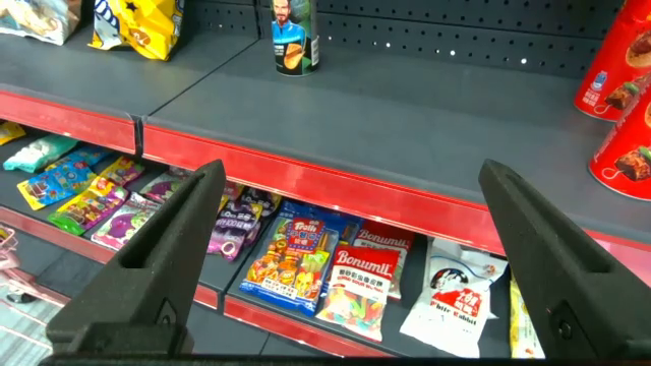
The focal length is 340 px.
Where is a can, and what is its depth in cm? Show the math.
Location: (293, 35)
Edges: (272, 38), (318, 38)
Size in the image = 318 - 272 = 46 px
True size ≈ 6.2 cm
Depth = focal length · true size / size in the image = 340 · 6.2 / 46 = 45.8 cm
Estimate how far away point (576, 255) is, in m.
0.08
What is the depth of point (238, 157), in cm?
34.8
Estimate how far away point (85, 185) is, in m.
0.90
